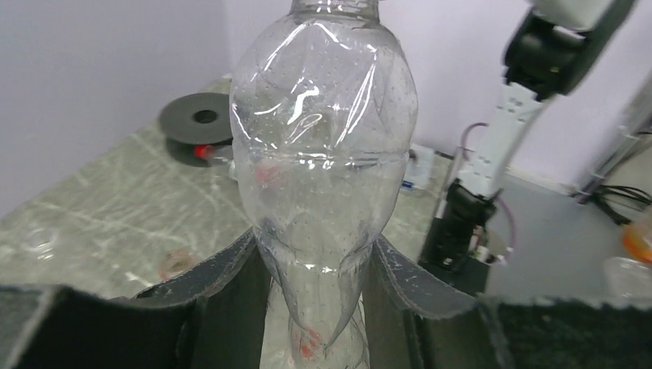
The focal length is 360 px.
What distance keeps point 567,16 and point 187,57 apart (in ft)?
2.767

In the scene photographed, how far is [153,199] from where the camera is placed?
0.706 metres

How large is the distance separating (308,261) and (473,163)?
0.535 metres

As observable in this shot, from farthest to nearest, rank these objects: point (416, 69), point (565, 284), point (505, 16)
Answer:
point (416, 69) → point (505, 16) → point (565, 284)

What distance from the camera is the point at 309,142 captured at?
9.0 centimetres

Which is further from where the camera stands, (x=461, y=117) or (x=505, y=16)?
(x=461, y=117)

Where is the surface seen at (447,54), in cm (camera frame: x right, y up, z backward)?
(27.3, 29.3, -79.2)

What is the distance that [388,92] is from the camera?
9.5 centimetres

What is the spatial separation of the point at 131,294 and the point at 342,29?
60.6 cm

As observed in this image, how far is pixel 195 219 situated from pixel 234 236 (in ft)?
0.289

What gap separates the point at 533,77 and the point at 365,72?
43.7cm

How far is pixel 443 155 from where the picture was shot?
92.0 centimetres

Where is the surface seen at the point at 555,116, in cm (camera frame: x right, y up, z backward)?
(50.9, 15.1, -77.0)

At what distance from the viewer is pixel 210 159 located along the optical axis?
0.765 meters

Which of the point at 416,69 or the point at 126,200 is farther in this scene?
the point at 416,69

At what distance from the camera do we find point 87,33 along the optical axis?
2.209 feet

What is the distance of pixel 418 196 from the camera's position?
2.568ft

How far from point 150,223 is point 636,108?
0.973 meters

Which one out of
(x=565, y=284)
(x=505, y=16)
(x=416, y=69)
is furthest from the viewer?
(x=416, y=69)

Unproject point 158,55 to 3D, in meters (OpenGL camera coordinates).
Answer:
(-0.394, 0.303, -0.836)

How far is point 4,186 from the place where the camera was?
63.6 cm

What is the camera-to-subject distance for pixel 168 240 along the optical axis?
64.2cm

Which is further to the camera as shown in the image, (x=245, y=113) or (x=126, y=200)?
(x=126, y=200)
